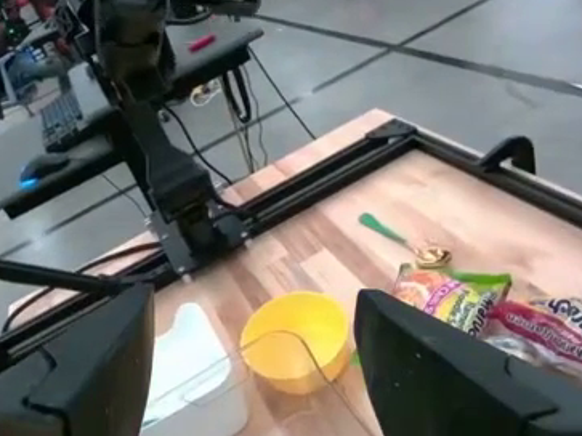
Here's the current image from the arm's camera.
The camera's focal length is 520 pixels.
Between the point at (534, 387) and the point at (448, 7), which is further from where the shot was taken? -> the point at (448, 7)
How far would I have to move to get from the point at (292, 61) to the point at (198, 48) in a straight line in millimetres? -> 2810 mm
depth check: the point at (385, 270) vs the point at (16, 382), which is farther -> the point at (385, 270)
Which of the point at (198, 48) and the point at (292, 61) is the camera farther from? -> the point at (292, 61)
